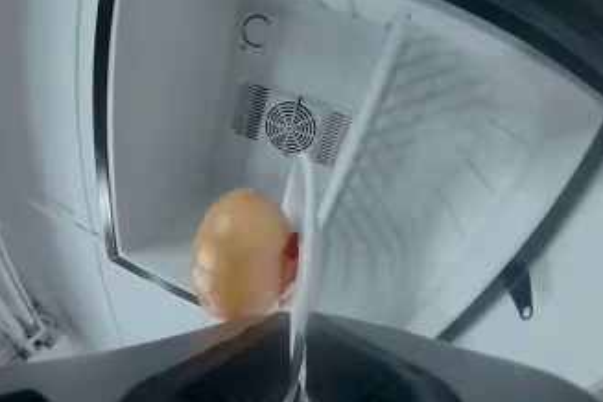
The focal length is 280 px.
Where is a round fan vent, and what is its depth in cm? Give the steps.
Position in the image: (290, 126)
Edge pixels: (290, 102), (290, 153)
Apparent size = 153 - 102 = 51 px
Actual size ≈ 8.2 cm
Distance from the camera = focal length · actual size / apparent size = 280 · 8.2 / 51 = 45.0 cm
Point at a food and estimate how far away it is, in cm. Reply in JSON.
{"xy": [244, 248], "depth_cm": 15.4}
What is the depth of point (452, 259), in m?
0.312
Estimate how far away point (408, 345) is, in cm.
7.6
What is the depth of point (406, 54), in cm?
35.2
